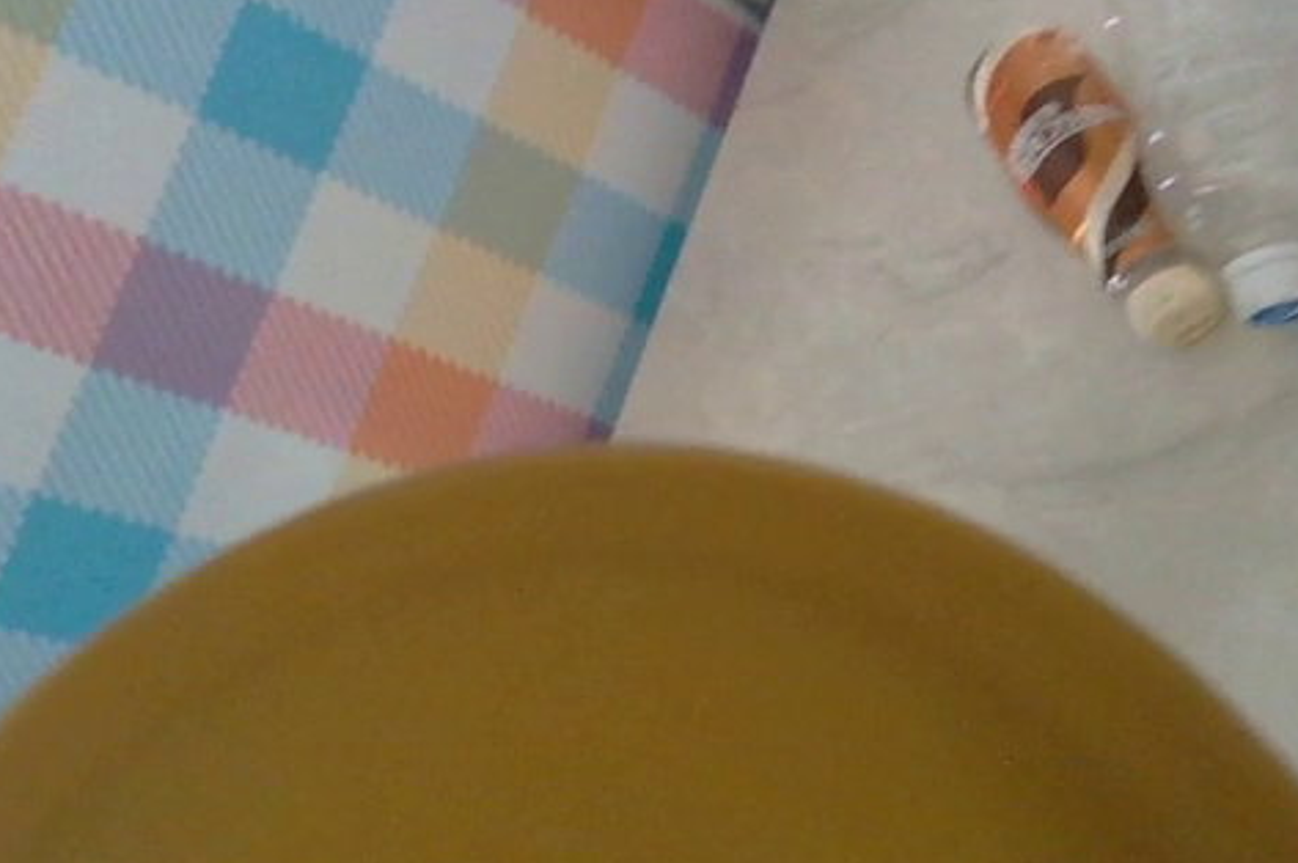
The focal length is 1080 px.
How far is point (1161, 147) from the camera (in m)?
0.420
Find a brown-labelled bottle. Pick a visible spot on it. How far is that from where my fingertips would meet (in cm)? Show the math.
Where the fingertips would meet: pixel (694, 801), depth ≈ 9.3 cm
Brown-labelled bottle: pixel (1049, 108), depth ≈ 46.3 cm
Ahead = object depth − fingertip depth = 46.3 − 9.3 = 37.0 cm
Right of the fingertips ≈ 15.8 cm
Down from the fingertips ≈ -15.8 cm
Distance = √(ahead² + right² + down²) = √(37.0² + 15.8² + (-15.8)²) = 43.2 cm
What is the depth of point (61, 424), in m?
0.679
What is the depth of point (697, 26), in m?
0.873
